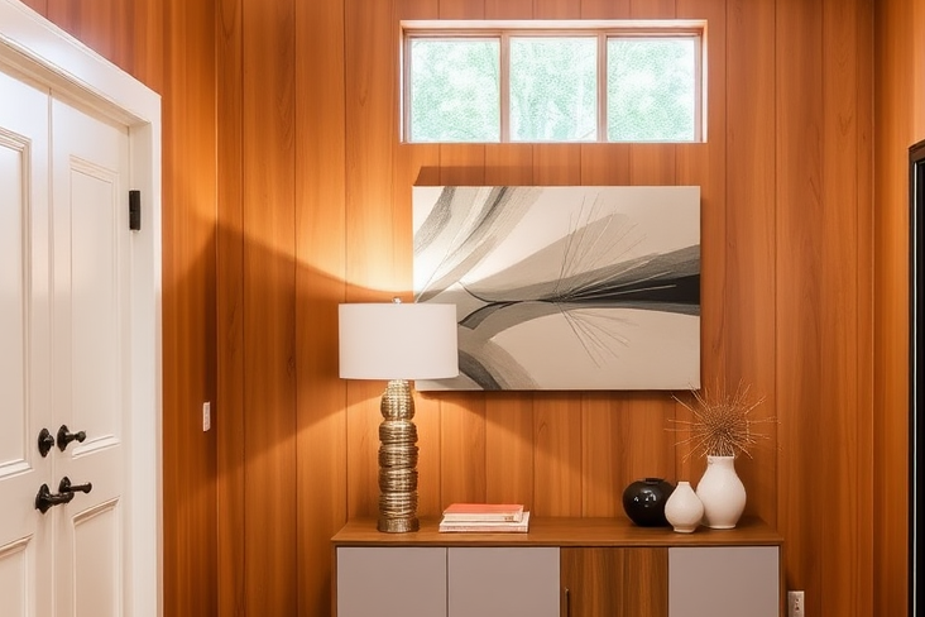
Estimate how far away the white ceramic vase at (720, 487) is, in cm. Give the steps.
Edges: (709, 455), (732, 528)
True size ≈ 27.3 cm
Apparent size = √((732 − 709)² + (528 − 455)²) = 77 px
Focal length ≈ 1290 px
Depth = focal length × true size / apparent size = 1290 × 27.3 / 77 = 457.4 cm
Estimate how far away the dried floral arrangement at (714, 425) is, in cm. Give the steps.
Edges: (673, 421), (772, 421)
True size ≈ 38.1 cm
Apparent size = 772 − 673 = 99 px
Depth = focal length × true size / apparent size = 1290 × 38.1 / 99 = 496.5 cm
